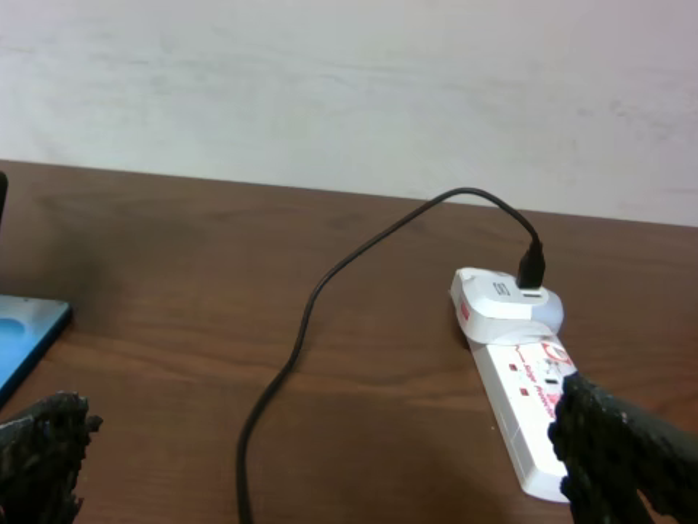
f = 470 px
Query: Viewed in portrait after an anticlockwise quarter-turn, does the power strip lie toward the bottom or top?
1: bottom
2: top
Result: 2: top
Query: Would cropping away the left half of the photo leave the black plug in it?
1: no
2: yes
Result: 2: yes
